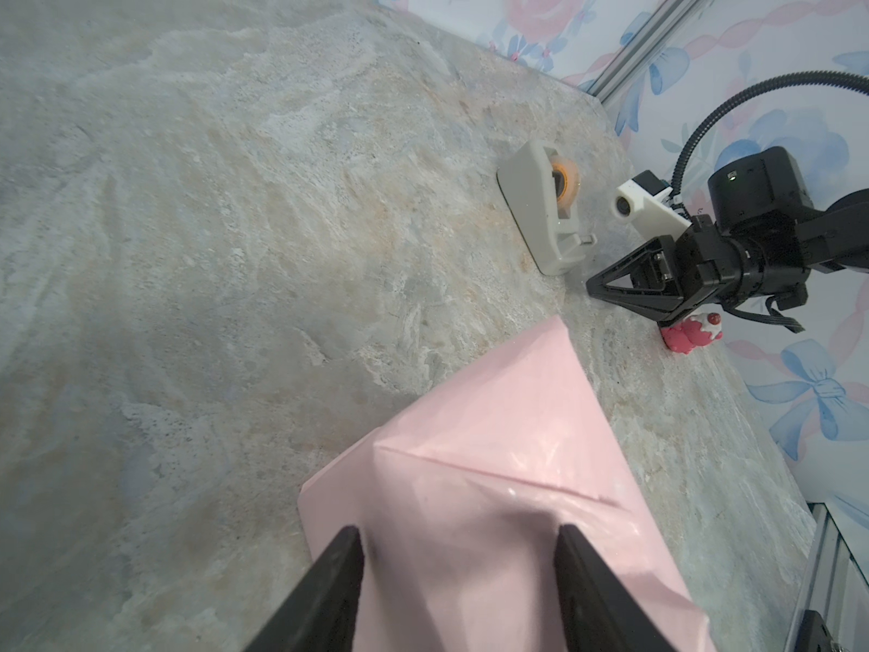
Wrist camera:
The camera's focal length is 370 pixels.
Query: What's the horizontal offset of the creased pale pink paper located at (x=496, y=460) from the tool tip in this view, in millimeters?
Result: Right by 10 millimeters.
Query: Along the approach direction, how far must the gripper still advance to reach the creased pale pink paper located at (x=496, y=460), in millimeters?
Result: 11 millimeters.
